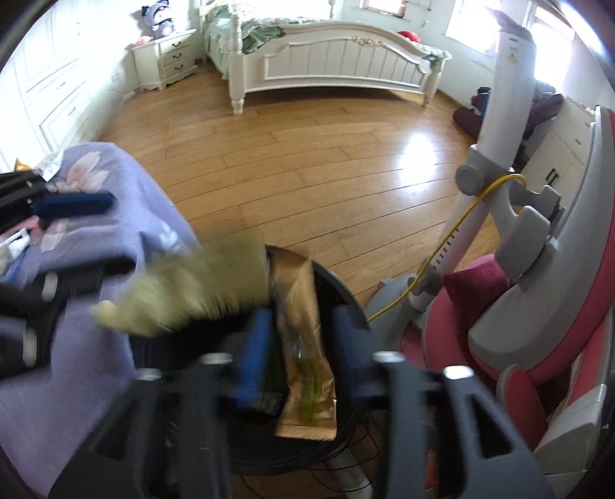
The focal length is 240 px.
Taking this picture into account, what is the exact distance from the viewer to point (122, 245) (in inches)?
6.11

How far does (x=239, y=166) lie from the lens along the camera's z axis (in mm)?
1003

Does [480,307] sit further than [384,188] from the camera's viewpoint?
No

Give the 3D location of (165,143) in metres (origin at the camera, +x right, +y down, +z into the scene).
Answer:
(-0.794, -0.662, 1.100)

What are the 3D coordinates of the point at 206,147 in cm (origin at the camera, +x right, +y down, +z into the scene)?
(-49.2, -57.0, 107.5)

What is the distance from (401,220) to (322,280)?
779mm

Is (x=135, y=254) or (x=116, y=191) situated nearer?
(x=135, y=254)

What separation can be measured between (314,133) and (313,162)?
280 millimetres

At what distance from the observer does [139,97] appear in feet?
5.152

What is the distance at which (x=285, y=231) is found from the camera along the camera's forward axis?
839mm

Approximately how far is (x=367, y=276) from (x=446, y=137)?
1.549 metres

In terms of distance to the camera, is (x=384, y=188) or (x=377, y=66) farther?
(x=377, y=66)

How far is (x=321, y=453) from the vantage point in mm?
177

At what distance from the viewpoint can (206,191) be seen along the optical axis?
0.908 metres

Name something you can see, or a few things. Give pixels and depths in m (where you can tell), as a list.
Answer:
- shiny gold snack wrapper (304, 346)
- tan packet (185, 292)
- bin (346, 292): 0.266 m

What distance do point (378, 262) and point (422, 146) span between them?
1047 millimetres

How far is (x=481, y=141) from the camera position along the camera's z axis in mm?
267

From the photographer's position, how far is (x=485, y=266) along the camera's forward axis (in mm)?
315
